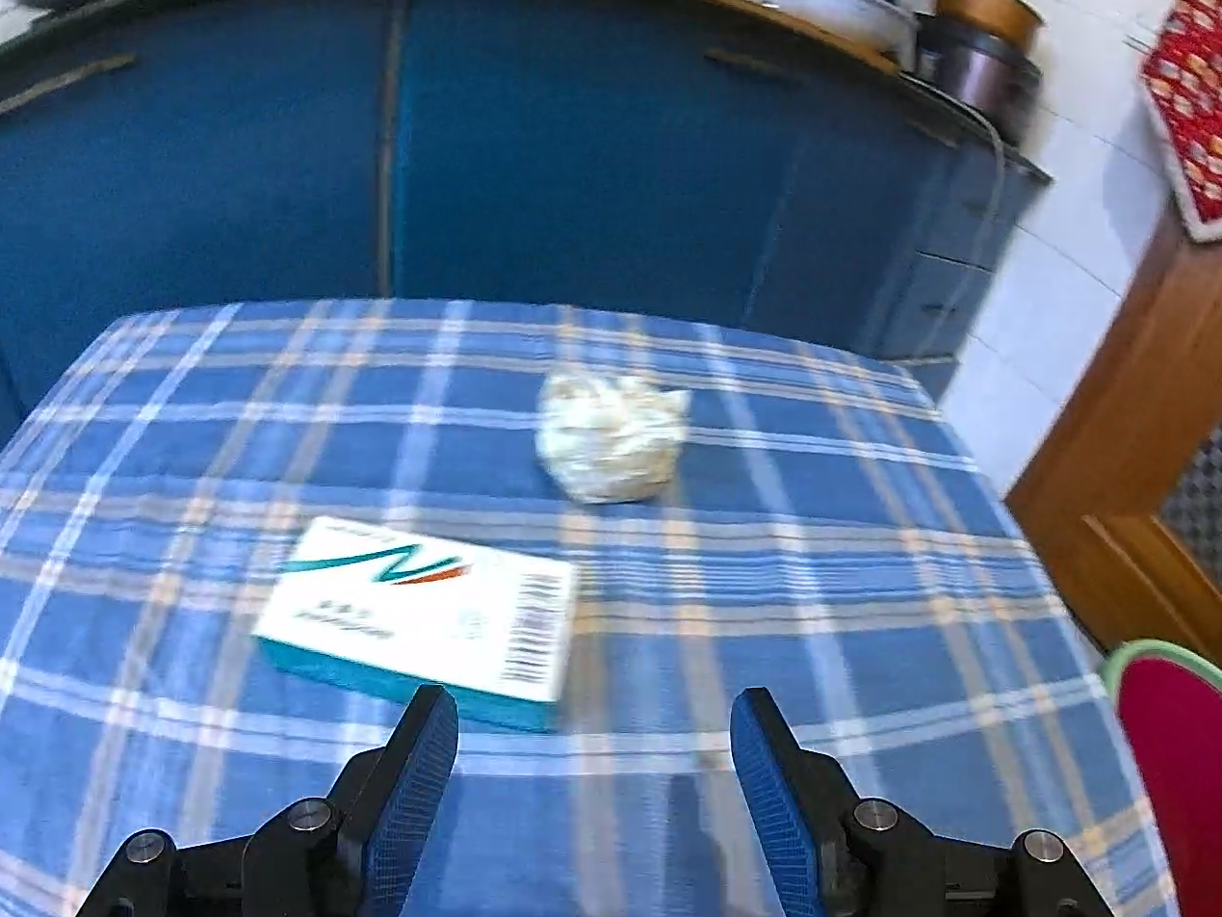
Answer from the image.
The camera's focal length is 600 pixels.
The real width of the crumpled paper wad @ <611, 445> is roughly 5.3 centimetres.
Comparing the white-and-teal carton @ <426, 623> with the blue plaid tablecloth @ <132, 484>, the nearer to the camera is the white-and-teal carton.
